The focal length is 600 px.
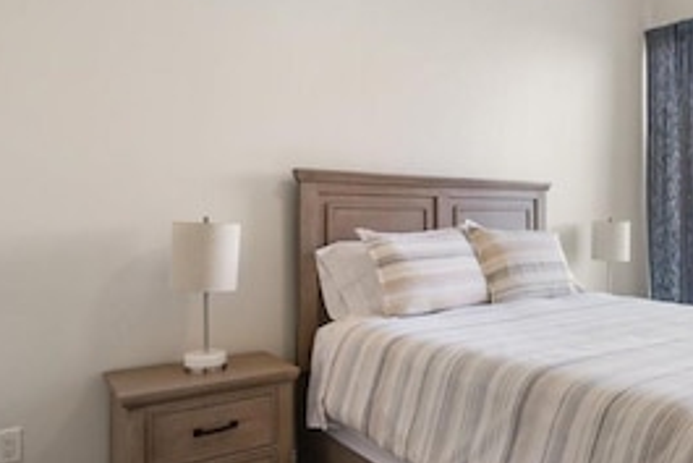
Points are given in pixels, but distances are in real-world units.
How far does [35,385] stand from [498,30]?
2772 millimetres

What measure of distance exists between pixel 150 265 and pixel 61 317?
33 centimetres

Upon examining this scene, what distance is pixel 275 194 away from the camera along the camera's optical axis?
269 cm

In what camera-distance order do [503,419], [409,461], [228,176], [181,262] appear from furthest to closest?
[228,176], [181,262], [409,461], [503,419]

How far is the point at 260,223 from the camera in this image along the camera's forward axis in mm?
2663

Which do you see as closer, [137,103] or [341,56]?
[137,103]

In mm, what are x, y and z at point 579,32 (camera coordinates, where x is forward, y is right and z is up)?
(3693, 1570, 1314)

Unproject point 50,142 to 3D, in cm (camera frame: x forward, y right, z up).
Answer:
(230, -95, 31)

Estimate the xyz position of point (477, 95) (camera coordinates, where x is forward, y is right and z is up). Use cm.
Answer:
(329, 78, 77)

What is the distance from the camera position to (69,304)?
232 centimetres

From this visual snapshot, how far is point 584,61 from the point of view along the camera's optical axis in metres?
3.73

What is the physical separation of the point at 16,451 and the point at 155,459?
0.51m

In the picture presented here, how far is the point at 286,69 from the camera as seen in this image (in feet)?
8.95

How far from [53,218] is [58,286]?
23cm

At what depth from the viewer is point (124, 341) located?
2399mm

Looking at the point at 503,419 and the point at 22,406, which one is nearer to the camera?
the point at 503,419

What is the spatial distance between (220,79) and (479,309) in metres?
1.42

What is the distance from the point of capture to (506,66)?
11.1 ft

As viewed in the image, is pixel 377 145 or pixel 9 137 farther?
pixel 377 145

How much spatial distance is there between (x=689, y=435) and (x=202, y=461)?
158 cm

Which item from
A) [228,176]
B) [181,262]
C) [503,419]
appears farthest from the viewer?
[228,176]

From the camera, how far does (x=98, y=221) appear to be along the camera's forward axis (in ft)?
7.77

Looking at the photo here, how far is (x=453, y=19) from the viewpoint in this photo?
3190 millimetres
